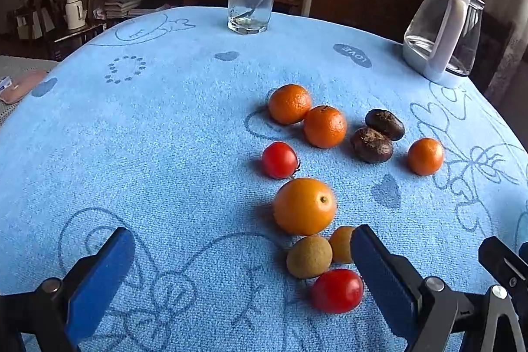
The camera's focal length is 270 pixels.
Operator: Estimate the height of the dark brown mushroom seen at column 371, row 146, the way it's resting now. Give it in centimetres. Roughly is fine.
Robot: Roughly 2 cm.
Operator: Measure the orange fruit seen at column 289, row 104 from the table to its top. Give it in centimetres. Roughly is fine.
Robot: Roughly 3 cm.
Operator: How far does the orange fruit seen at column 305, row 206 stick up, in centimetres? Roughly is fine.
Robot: Roughly 4 cm.
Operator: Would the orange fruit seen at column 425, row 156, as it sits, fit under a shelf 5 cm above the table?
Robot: Yes.
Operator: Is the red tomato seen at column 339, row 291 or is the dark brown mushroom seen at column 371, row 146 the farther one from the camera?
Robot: The dark brown mushroom.
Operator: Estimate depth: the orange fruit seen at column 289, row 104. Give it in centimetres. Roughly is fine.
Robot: Roughly 23 cm.
